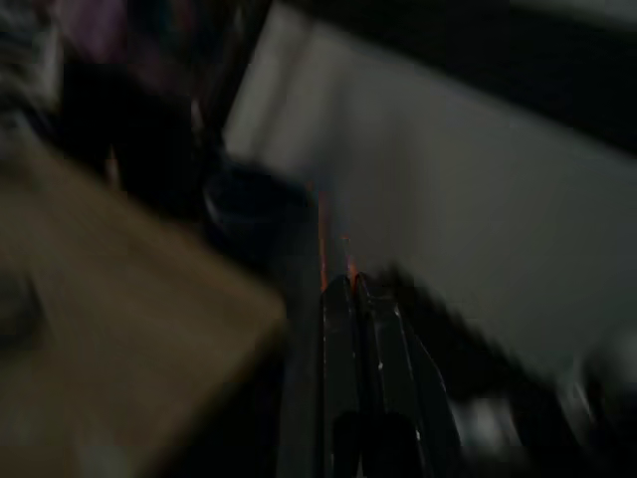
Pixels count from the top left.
Give me the depth of point <411, 208>.
[1] 452 millimeters
[2] 633 millimeters
[3] 888 millimeters
[4] 322 millimeters

3

Identify the one closer to the camera: point <367, 384> or point <276, 185>.
[1] point <276, 185>
[2] point <367, 384>

2

Check the photo: how much farther is point <484, 84> than point <363, 325>?
[1] 729 millimeters
[2] 1423 millimeters

1

how much further back is point <197, 89> compared to point <469, 446>
[1] 4637 millimeters
[2] 2368 millimeters
[3] 1210 millimeters
[4] 618 millimeters

4

